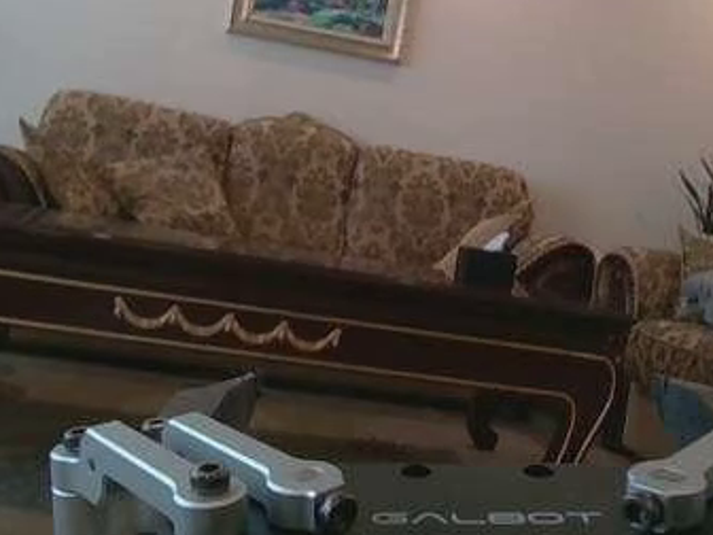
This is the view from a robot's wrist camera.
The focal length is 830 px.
Is the spot at (73, 177) nearer to the point the photo was taken from than the table @ (238, 306)? (yes/no)

no

Is the spot at (323, 349) nearer to the point the photo was taken from than the spot at (334, 58)? (yes/no)

yes

Is the spot at (571, 283) nearer to the point the photo was taken from than the spot at (130, 85)? (yes/no)

yes

Is the spot at (366, 446) nearer to the point the photo was taken from than the spot at (143, 109)? (yes/no)

yes

Say how far the spot at (143, 109) is from the table @ (238, 306). Give it in metres. Leave out the unit.

1.85

Distance, the spot at (130, 85) to the spot at (571, 283), in metres? Leave out the unit.

1.98

What distance is there between the spot at (73, 177) and the spot at (366, 446), in metres? Leave out the unit.

1.36

